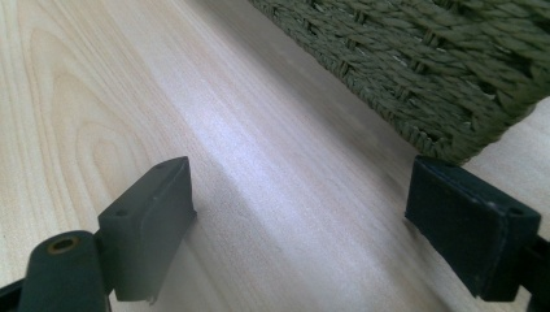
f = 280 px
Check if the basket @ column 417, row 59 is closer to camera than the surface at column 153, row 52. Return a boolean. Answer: True
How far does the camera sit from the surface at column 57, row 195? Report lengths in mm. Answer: Around 107 mm.
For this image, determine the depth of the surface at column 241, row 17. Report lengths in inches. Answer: Depth: 6 in.
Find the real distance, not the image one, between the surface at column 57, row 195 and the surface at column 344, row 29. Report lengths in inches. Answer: ~5 in
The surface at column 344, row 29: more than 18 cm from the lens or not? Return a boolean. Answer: False
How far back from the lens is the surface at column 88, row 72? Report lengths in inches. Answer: About 5 in.
